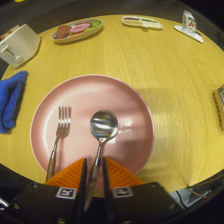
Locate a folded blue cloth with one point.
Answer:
[3,103]

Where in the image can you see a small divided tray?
(142, 22)

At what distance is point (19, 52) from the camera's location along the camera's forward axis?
20.9 centimetres

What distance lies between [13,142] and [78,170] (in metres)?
0.221

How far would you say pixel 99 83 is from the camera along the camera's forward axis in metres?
0.185

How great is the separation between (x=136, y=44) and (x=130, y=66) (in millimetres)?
101

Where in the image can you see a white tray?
[198,37]

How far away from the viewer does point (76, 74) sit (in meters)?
0.223

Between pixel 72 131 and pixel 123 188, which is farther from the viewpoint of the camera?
pixel 72 131

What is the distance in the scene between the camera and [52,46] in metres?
0.291

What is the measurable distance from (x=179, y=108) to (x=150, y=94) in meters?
0.060

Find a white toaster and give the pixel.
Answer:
(16,45)

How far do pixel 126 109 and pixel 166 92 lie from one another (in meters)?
0.087

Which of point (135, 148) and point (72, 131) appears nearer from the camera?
point (135, 148)

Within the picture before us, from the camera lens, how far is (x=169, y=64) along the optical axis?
0.671 feet

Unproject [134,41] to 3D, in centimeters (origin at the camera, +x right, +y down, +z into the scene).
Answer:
(7.3, -22.2, 24.6)

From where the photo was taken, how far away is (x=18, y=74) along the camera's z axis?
0.215m

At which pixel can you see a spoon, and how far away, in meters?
[104, 125], 0.162 meters

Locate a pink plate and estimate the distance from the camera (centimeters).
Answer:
[126, 101], 17.3 centimeters

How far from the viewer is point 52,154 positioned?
0.142 meters

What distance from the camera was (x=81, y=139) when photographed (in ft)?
0.551

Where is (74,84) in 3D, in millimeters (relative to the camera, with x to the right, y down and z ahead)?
(-65, -57, 186)

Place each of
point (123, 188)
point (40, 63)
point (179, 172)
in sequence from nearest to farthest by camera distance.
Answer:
point (123, 188) → point (179, 172) → point (40, 63)
